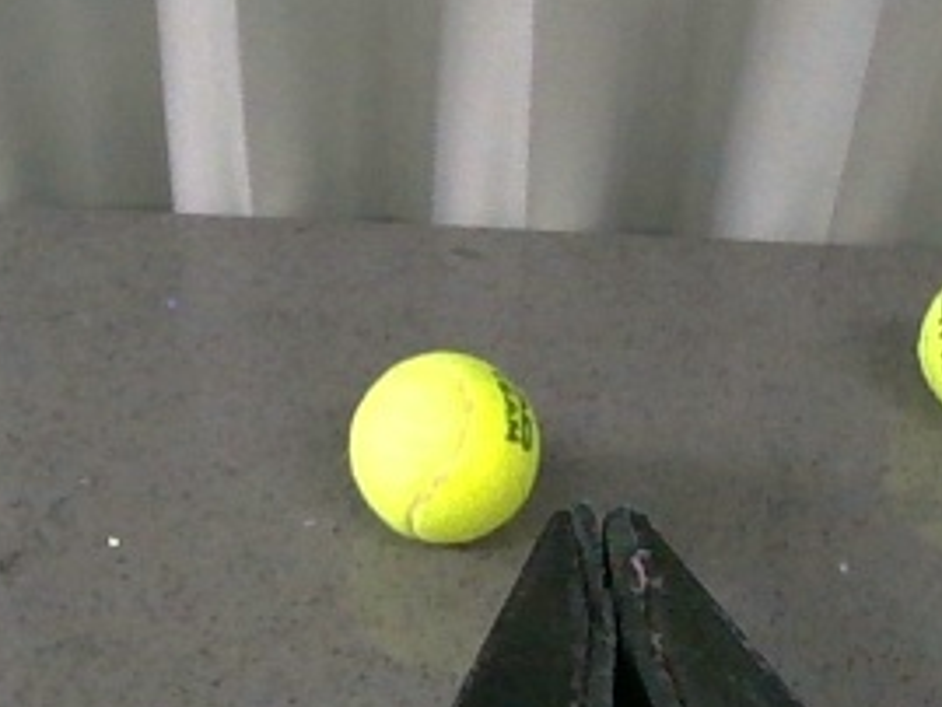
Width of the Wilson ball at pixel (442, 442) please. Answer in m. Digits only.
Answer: 0.066
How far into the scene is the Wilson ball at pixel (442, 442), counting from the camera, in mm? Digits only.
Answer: 472
